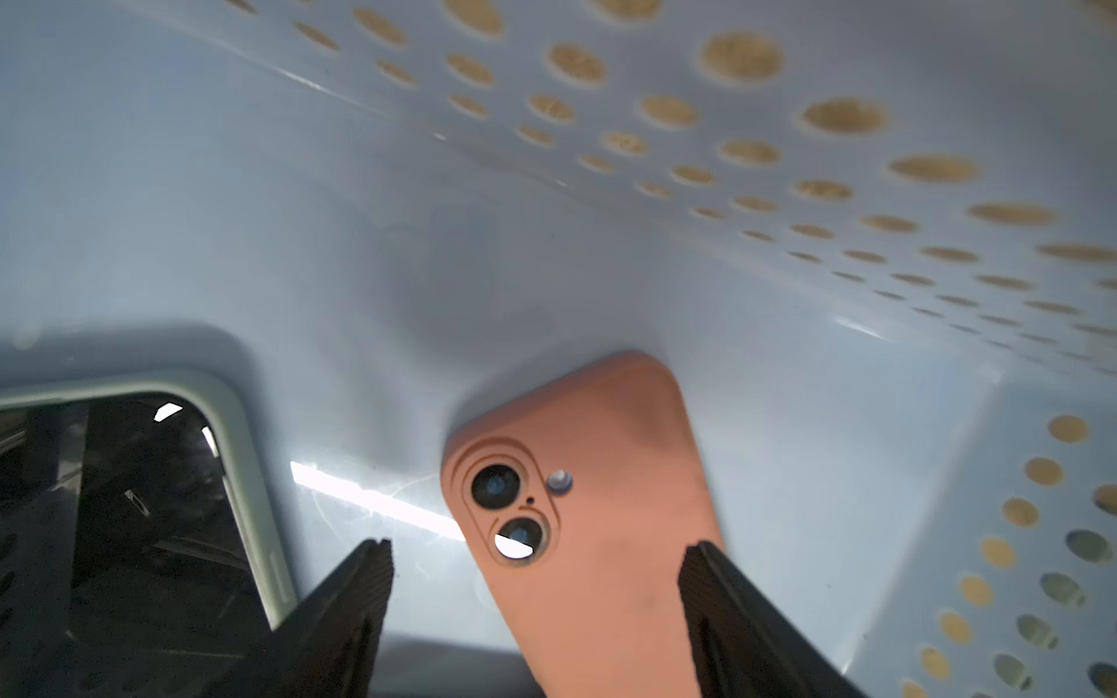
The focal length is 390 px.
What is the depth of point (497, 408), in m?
0.110
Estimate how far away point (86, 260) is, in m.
0.087
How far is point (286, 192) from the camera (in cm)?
9.1
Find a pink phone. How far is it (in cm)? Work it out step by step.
Location: (576, 492)
Edges: (493, 596), (710, 502)
Span in pixels = √((710 - 493)² + (596 - 502)²) = 236 px
Physical span ≈ 7.1 cm
Depth = focal length · physical span / span in pixels = 390 · 7.1 / 236 = 11.7 cm
